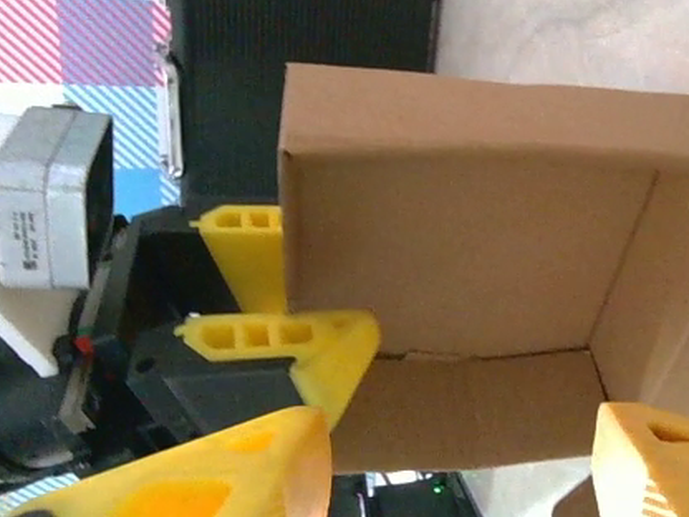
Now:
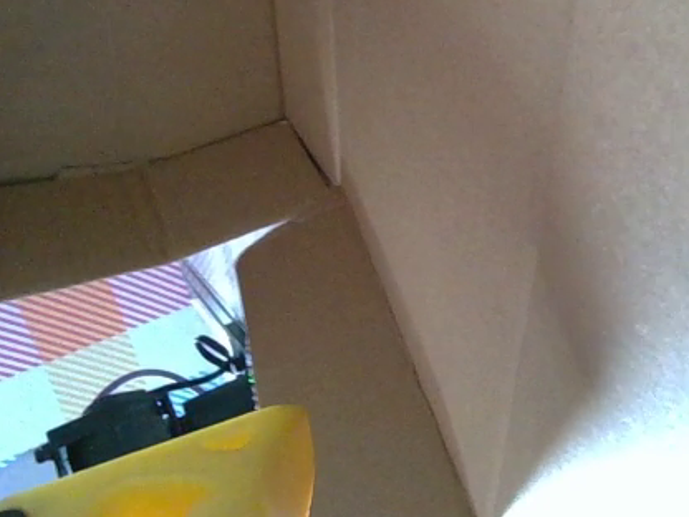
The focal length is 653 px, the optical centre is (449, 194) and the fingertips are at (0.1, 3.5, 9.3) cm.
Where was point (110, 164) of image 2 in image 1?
[443, 354]
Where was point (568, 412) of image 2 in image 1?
out of view
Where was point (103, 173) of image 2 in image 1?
[437, 361]
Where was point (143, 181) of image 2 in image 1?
[466, 379]
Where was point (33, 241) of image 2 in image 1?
[383, 420]
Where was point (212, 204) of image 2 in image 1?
[519, 419]
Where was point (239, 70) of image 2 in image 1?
[570, 306]
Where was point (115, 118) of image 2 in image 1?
[465, 324]
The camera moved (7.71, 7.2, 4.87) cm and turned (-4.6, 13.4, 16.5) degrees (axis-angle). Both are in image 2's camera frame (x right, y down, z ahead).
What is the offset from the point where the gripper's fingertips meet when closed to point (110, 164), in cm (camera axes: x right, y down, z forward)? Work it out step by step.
Match in image 1: (443, 354)
Lens distortion: small
Without the rotation = (443, 354) rotated by (4.6, -13.4, -16.5) degrees = (330, 320)
Disparity in x = 330 - 110 = 220 px
Pixels from centre = 330 - 449 = -119 px
Depth = (focal length * move right - pixels from centre * move ahead) / disparity = (653 * 7.71 - (-119) * 4.87) / 220 = (5034.63 - (-579.53)) / 220 = 5614.16 / 220 = 25.5 cm
Right of the camera ≈ -13.4 cm
Down from the camera ≈ -1.2 cm
From the fingertips = (right, down, depth) - fingertips = (-13.4, -1.2, 25.5) - (0.1, 3.5, 9.3) = (-13.5, -4.7, 16.2) cm
Is that point where the fingertips would close? no
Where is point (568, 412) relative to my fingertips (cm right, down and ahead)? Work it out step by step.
Match in image 1: out of view, so can't triangulate
Depth by eye ≈ 10.0 cm
Right of the camera = (x - centre x) * depth / focal length = (568 - 449) * 10.0 / 653 = 1.8 cm
Down from the camera = (y - centre y) * depth / focal length = (412 - 194) * 10.0 / 653 = 3.3 cm
From the fingertips = (right, down, depth) - fingertips = (1.8, 3.3, 10.0) - (0.1, 3.5, 9.3) = (1.7, -0.2, 0.7) cm
Is that point where the fingertips would close? maybe
